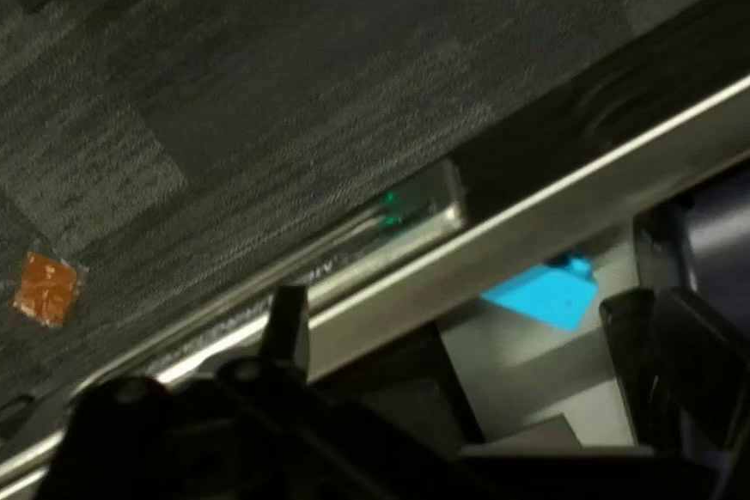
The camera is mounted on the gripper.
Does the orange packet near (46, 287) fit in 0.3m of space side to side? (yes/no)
yes
